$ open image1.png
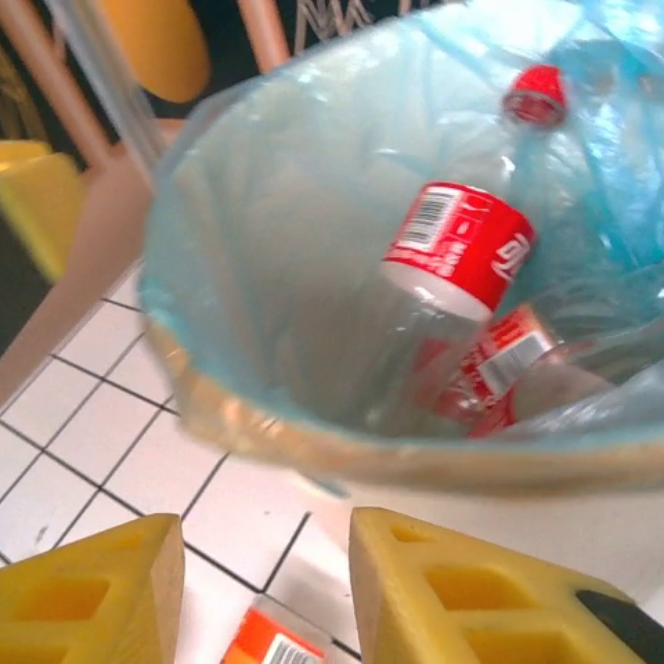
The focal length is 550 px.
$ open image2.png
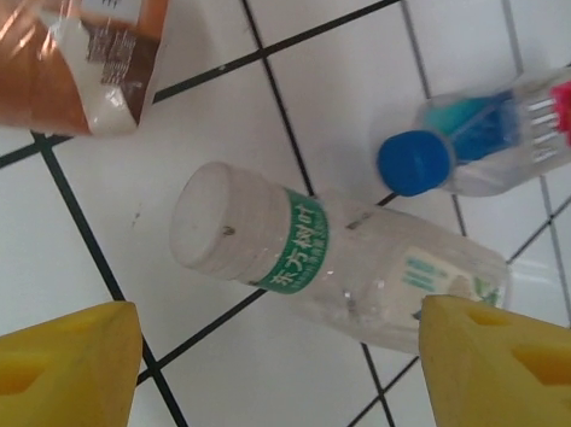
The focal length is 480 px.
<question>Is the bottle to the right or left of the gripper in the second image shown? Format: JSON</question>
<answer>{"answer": "right"}</answer>
